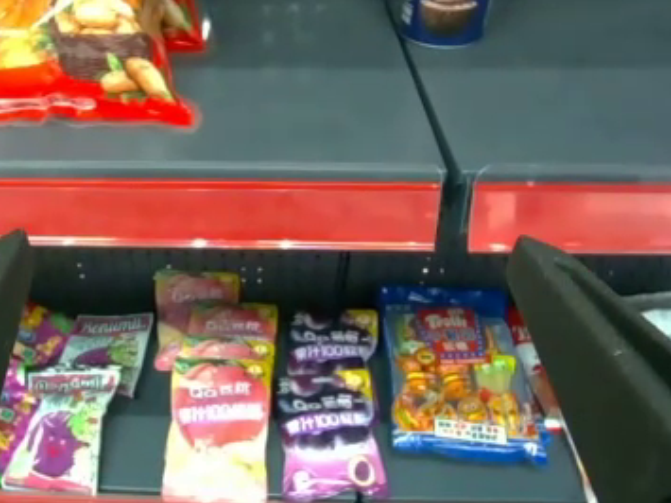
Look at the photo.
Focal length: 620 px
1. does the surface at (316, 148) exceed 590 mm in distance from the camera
No
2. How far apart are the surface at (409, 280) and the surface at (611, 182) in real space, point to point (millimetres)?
476
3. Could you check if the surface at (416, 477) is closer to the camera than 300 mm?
No
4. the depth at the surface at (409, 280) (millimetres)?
854
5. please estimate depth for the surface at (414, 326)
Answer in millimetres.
792
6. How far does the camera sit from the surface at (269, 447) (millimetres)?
679
